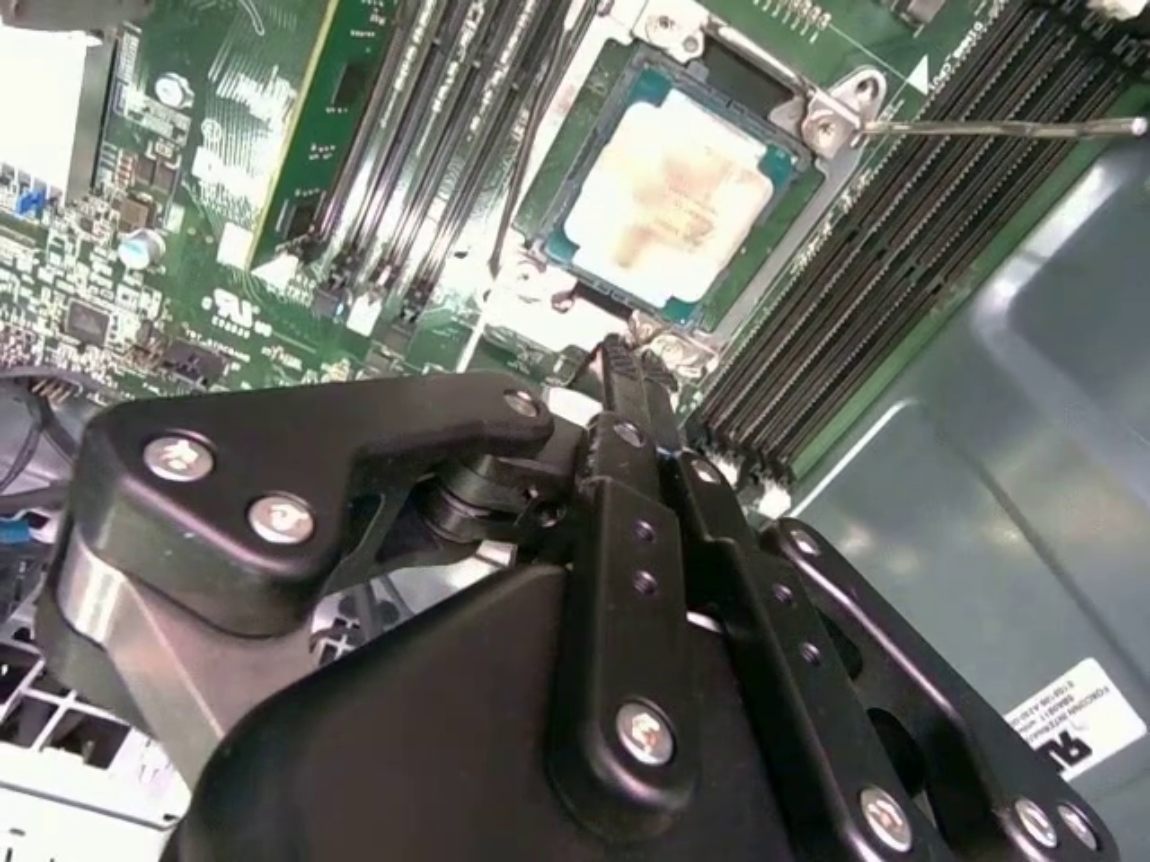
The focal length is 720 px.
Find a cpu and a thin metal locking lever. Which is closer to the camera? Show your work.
Cpu: at (690, 180), depth ≈ 17.8 cm
Thin metal locking lever: at (1008, 128), depth ≈ 12.9 cm
Compare the depths: 12.9 < 17.8
Answer: thin metal locking lever
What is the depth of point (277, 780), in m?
0.05
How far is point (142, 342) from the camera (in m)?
0.21
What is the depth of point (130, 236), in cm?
19.3
